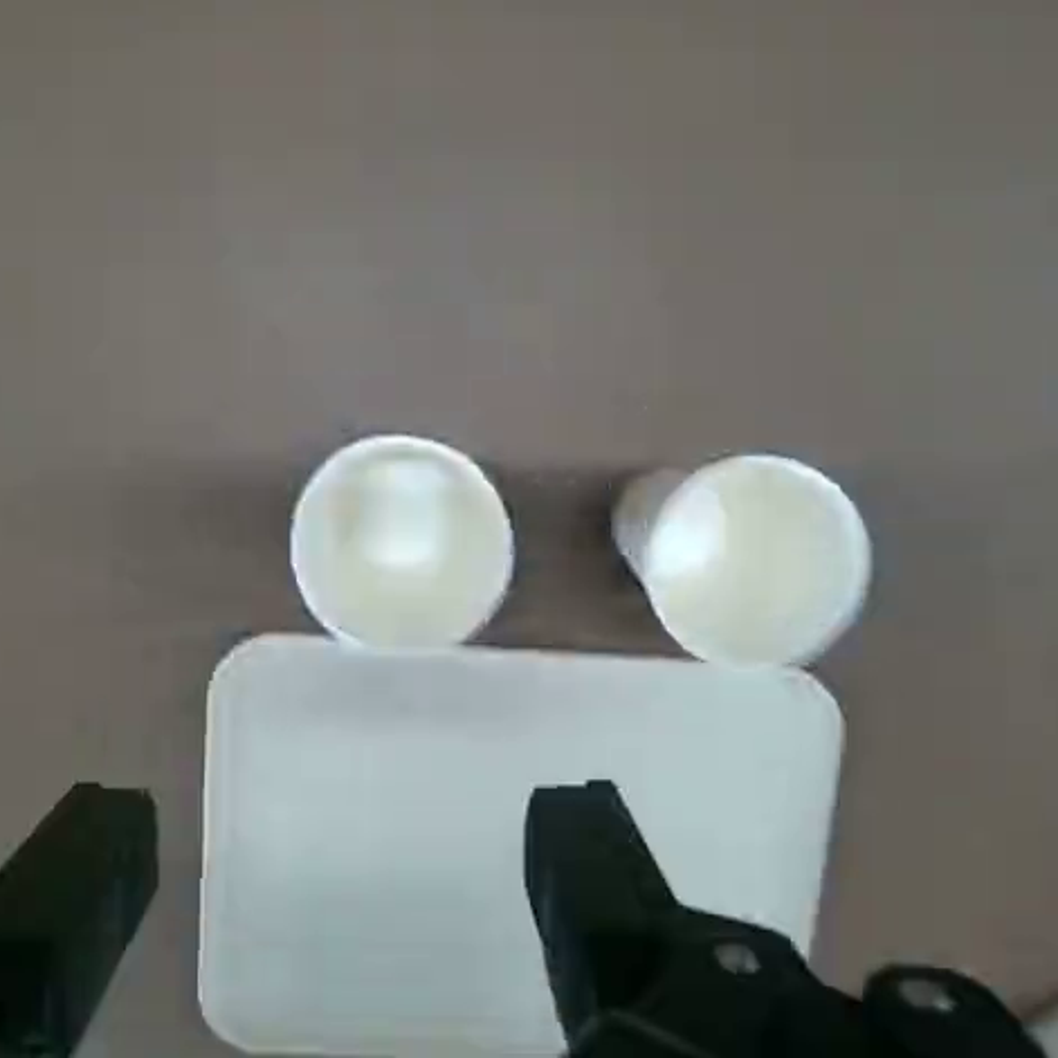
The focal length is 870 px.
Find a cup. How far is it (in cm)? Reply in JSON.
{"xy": [746, 546], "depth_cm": 38.6}
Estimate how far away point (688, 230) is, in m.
0.397
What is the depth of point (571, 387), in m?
0.406
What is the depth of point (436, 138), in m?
0.391
